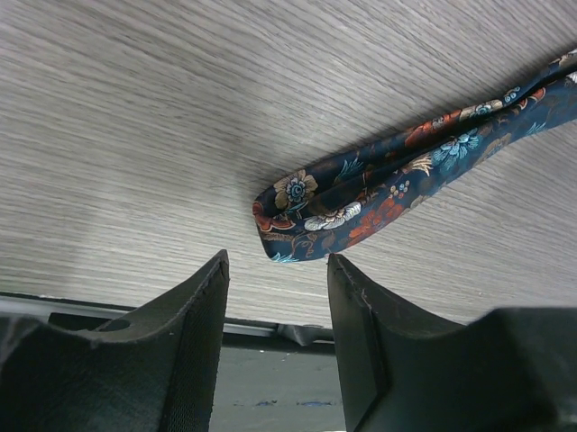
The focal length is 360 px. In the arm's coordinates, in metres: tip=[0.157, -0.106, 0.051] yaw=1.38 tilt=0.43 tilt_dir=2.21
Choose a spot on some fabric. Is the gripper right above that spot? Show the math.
Fabric: pixel (325, 207)
Going straight down, the gripper lands at: (269, 236)
Gap right in the image ~ 0.026 m
Gap up in the image ~ 0.011 m
Image right, in the arm's axes = (cos(yaw), sin(yaw)) = (cos(1.38), sin(1.38)) = (0.190, 0.982)
Image up, in the arm's axes = (-sin(yaw), cos(yaw)) = (-0.982, 0.190)
Move = gap right * image right + gap up * image up = 0.026 * (0.190, 0.982) + 0.011 * (-0.982, 0.190) = (-0.006, 0.028) m
New position = tip + move = (0.157, -0.106) + (-0.006, 0.028) = (0.151, -0.078) m
Distance to move = sqrt((-0.006)**2 + 0.028**2) = 0.029 m
Lined up (within 0.02 m)? 0.029 >= 0.02, so no
